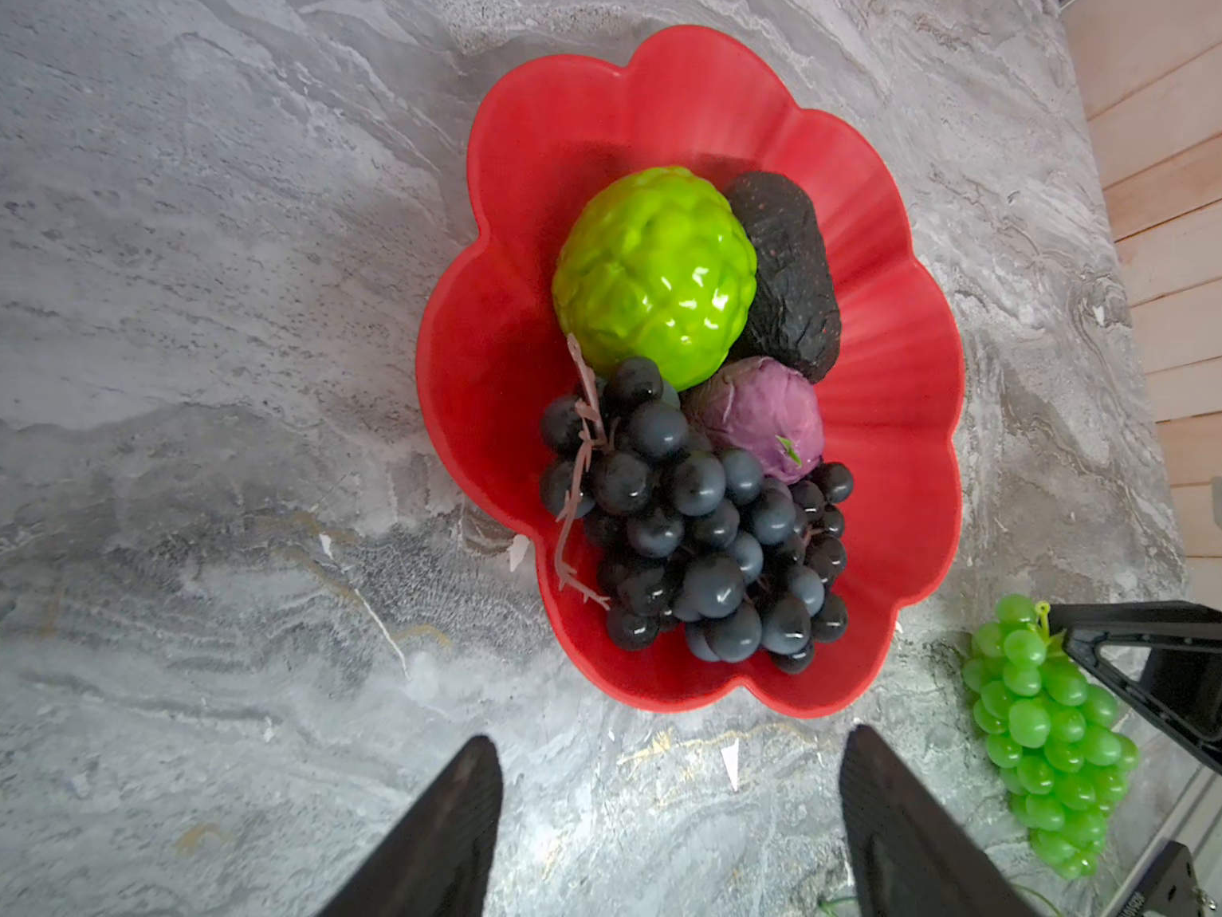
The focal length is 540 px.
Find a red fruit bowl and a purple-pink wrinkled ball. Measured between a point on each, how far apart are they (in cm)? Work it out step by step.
Red fruit bowl: pixel (576, 121), depth ≈ 19.4 cm
Purple-pink wrinkled ball: pixel (752, 407), depth ≈ 20.3 cm
Offset across the image ≈ 11.6 cm
Depth offset = 20.3 − 19.4 = 0.9 cm
Distance = √(offset across the image² + depth offset²) = √(11.6² + 0.9²) = 11.6 cm
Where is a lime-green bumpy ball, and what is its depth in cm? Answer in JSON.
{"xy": [656, 261], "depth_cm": 16.8}
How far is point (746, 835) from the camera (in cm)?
23.9
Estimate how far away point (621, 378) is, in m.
0.17
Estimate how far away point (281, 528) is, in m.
0.17
